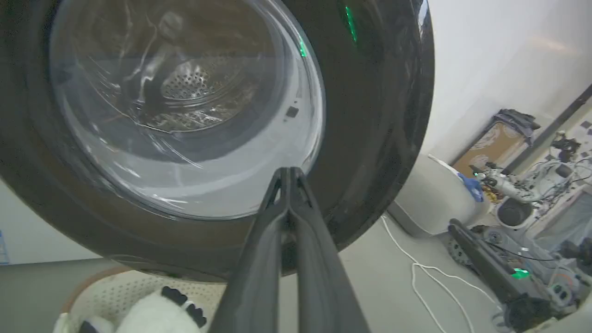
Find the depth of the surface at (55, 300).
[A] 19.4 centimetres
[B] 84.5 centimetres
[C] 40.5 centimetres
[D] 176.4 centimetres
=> [C] 40.5 centimetres
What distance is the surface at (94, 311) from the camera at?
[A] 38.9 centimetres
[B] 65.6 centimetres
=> [A] 38.9 centimetres
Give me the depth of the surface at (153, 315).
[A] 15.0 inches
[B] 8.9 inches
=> [A] 15.0 inches
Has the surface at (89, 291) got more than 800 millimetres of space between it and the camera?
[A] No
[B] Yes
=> [A] No
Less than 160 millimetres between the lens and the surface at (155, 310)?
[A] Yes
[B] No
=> [B] No
